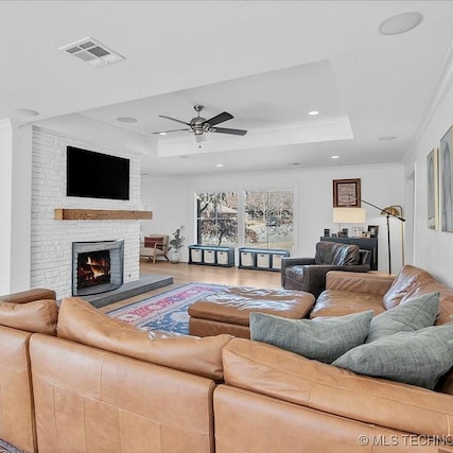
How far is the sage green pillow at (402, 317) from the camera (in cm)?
158.3
